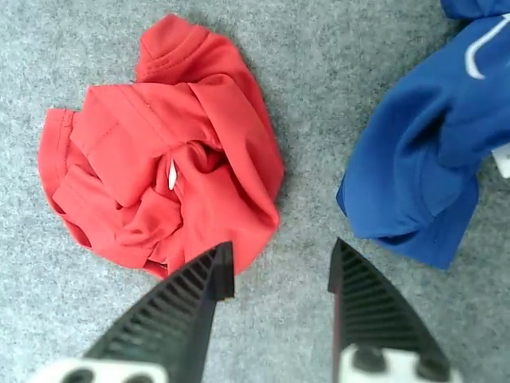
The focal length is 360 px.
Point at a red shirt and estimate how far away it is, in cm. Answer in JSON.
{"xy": [165, 171], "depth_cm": 21.0}
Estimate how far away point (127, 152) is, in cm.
20.8
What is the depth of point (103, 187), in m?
0.225
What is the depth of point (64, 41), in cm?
25.1
